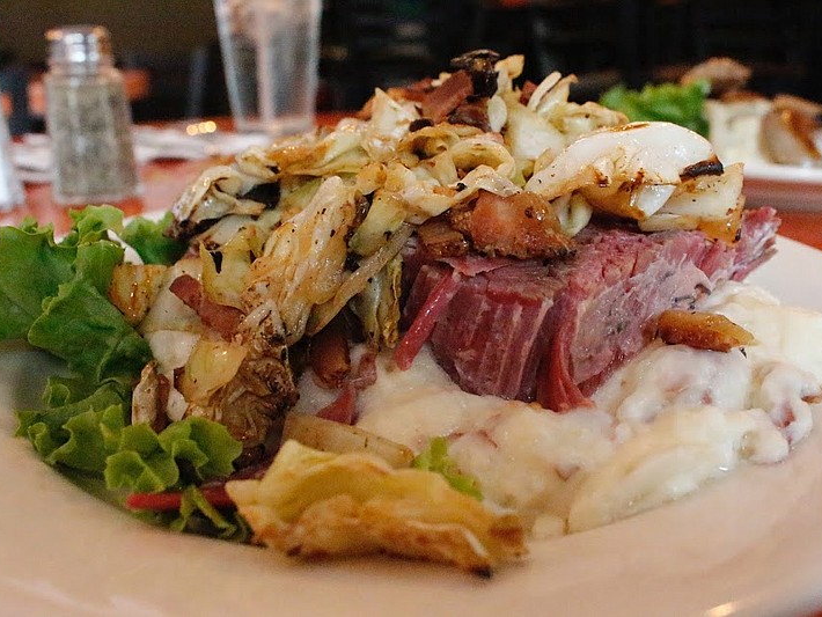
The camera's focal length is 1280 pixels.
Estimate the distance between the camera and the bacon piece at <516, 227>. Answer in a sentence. From where the picture was taken, the bacon piece at <516, 227> is about 35.0 cm away.
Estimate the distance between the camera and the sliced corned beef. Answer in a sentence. From where the picture was taken, the sliced corned beef is about 34.5 cm away.
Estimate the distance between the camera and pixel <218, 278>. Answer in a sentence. From where the picture was taken, pixel <218, 278> is about 36.3 cm away.
